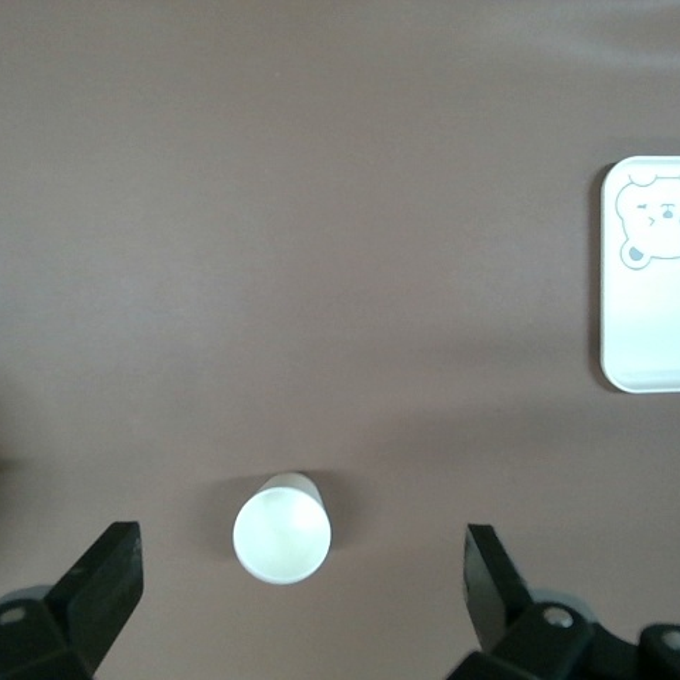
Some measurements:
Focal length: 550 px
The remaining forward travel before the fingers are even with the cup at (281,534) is 26 cm.
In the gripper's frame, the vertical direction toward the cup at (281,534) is down.
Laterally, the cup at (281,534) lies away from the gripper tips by 3 cm to the left.
